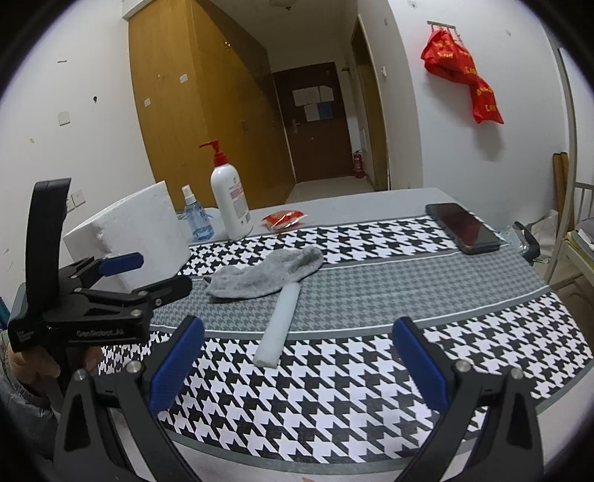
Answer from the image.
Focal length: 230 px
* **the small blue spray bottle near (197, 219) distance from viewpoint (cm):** 47
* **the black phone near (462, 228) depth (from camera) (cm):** 29
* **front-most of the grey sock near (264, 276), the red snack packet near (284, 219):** grey sock
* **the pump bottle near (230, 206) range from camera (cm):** 41
